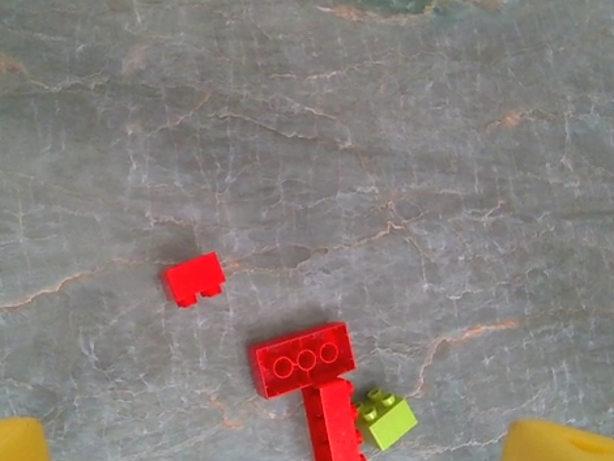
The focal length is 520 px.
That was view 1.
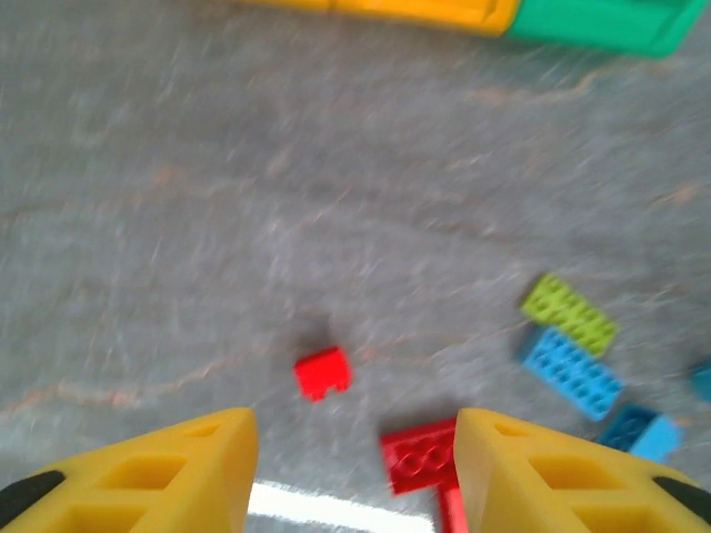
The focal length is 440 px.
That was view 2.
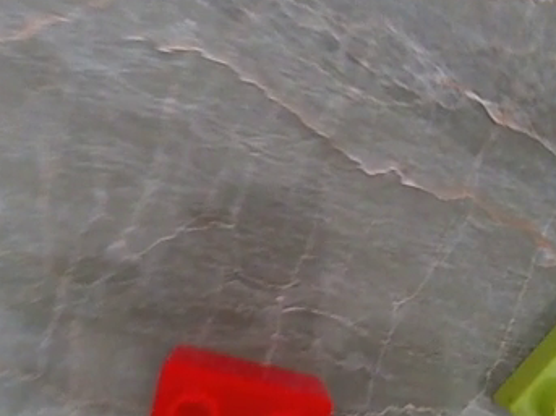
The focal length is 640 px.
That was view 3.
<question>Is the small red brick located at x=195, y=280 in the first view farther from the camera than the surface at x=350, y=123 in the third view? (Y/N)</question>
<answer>Y</answer>
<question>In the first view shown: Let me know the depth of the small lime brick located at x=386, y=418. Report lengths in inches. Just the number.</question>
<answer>12.9</answer>
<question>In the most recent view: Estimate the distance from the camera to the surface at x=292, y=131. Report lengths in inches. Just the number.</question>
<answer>5.2</answer>
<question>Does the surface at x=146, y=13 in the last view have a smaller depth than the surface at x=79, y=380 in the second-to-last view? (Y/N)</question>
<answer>Y</answer>
